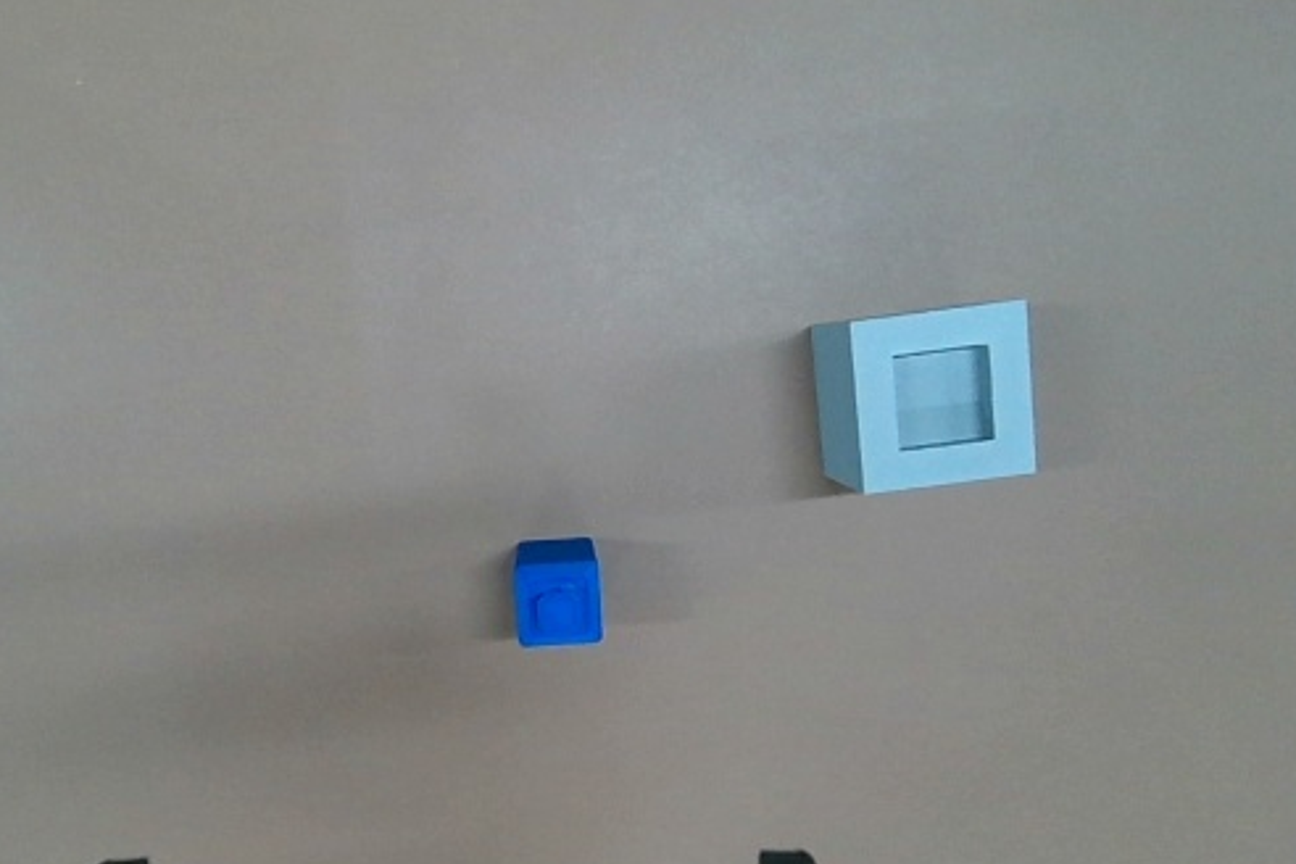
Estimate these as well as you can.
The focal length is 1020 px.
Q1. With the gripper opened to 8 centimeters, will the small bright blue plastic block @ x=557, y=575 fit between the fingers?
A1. yep

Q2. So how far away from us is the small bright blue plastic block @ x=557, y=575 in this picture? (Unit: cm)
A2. 56

